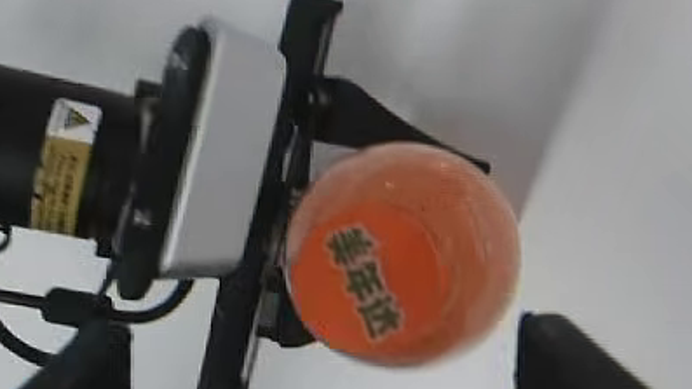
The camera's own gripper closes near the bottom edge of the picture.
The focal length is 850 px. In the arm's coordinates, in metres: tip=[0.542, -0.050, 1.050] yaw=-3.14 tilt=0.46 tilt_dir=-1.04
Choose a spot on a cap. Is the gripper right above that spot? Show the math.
Cap: at (384, 266)
Going straight down, the gripper lands at: (372, 333)
Offset right in the image ≈ 0.002 m
Offset up in the image ≈ 0.013 m
Image right, in the arm's axes = (cos(yaw), sin(yaw)) = (cos(-3.14), sin(-3.14)) = (-1.000, -0.002)
Image up, in the arm's axes = (-sin(yaw), cos(yaw)) = (0.002, -1.000)
Move = offset right × image right + offset up × image up = 0.002 × (-1.000, -0.002) + 0.013 × (0.002, -1.000) = (-0.002, -0.013) m
Goal = tip + move = (0.542, -0.050) + (-0.002, -0.013) = (0.540, -0.063) m
Length of the move = √((-0.002)² + (-0.013)²) = 0.013 m
Lined up (within 0.02 m)? 0.013 < 0.02, so yes
